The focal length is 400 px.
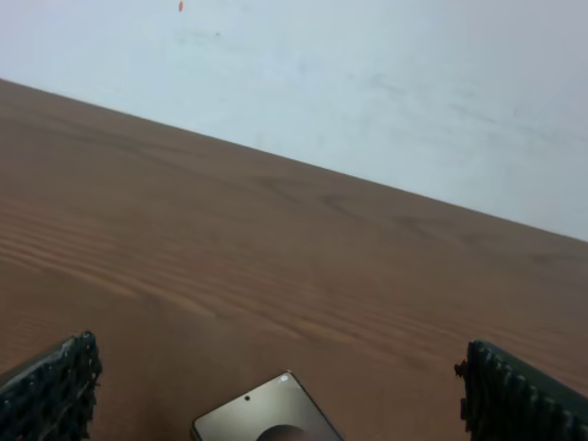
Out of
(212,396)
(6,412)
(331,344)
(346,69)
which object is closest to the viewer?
(6,412)

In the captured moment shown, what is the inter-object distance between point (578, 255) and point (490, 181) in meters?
0.173

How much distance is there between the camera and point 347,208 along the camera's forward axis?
20.82 inches

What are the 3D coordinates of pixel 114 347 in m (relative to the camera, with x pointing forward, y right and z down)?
(0.269, -0.123, 0.087)

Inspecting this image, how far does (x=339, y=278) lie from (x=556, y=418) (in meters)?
0.337

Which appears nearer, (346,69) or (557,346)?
(557,346)

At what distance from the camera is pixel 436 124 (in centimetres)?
57.6

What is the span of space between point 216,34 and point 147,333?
41.4 centimetres

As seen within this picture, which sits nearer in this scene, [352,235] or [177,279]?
[177,279]

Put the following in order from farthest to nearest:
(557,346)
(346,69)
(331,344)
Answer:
(346,69) → (557,346) → (331,344)

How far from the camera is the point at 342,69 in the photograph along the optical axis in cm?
54.6

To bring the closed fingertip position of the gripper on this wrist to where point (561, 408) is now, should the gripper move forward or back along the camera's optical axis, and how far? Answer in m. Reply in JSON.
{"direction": "back", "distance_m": 0.032}

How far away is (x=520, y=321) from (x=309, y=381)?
264 millimetres

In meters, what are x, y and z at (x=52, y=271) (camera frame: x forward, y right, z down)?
(0.309, -0.190, 0.040)

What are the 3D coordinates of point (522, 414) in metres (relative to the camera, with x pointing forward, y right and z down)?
(0.073, 0.042, 0.036)

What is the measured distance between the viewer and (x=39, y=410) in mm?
72

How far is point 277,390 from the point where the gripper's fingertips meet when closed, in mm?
186

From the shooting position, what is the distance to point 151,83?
57.0 cm

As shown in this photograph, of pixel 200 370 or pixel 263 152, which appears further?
pixel 263 152

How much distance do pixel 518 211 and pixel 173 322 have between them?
0.573 meters

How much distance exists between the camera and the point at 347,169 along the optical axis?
619 millimetres

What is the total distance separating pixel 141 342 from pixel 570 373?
38.4 cm

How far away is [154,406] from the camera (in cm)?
24.3

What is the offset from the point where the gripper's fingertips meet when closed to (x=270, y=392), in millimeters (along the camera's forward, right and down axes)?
(165, -14, 79)

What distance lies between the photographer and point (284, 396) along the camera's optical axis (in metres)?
0.262

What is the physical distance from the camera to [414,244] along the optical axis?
1.636 feet

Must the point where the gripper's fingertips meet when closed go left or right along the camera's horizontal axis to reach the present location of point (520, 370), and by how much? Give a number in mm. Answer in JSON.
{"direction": "right", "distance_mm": 45}
